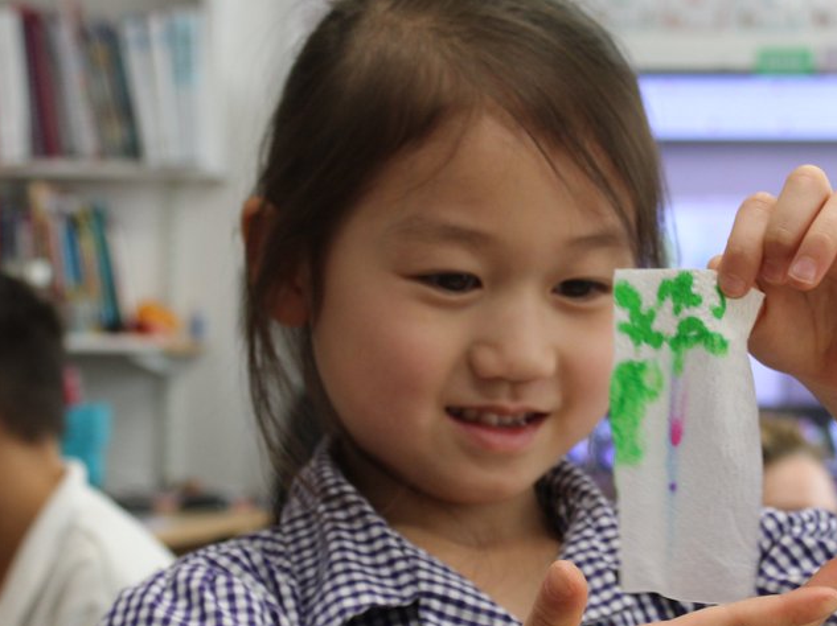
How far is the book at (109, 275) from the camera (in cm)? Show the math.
Edge pixels: (96, 203), (115, 331)
Actual size ≈ 29.7 cm
Apparent size = √((115 - 96)² + (331 - 203)²) = 129 px
Focal length ≈ 1630 px
Depth = focal length · actual size / apparent size = 1630 · 29.7 / 129 = 375.3 cm
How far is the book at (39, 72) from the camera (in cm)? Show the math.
Edge pixels: (35, 8), (48, 157)
Actual size ≈ 34.4 cm
Apparent size = √((48 - 35)² + (157 - 8)²) = 150 px
Depth = focal length · actual size / apparent size = 1630 · 34.4 / 150 = 373.8 cm
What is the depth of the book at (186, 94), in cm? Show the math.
Edge pixels: (185, 9), (184, 162)
Actual size ≈ 35.1 cm
Apparent size = √((185 - 184)² + (162 - 9)²) = 153 px
Depth = focal length · actual size / apparent size = 1630 · 35.1 / 153 = 373.9 cm
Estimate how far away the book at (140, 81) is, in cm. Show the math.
Edge pixels: (130, 15), (155, 164)
Actual size ≈ 34.6 cm
Apparent size = √((155 - 130)² + (164 - 15)²) = 151 px
Depth = focal length · actual size / apparent size = 1630 · 34.6 / 151 = 373.5 cm
